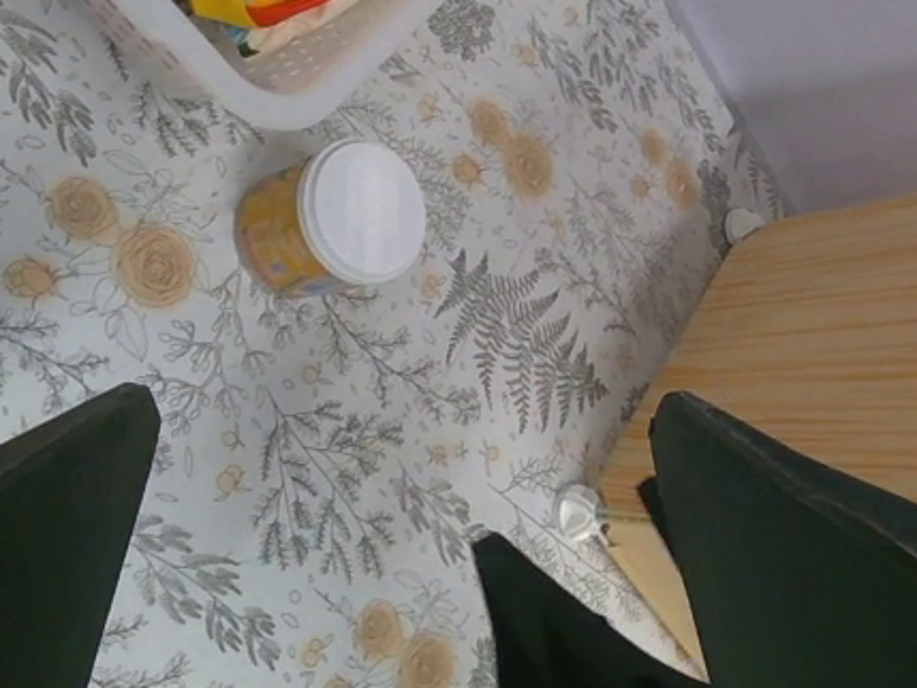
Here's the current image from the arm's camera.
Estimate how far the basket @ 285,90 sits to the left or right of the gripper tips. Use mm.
left by 46 mm

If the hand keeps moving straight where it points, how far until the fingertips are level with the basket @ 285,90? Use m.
around 0.193 m

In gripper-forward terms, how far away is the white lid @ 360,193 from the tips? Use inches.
around 7.7 in

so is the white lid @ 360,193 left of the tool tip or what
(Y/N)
Y

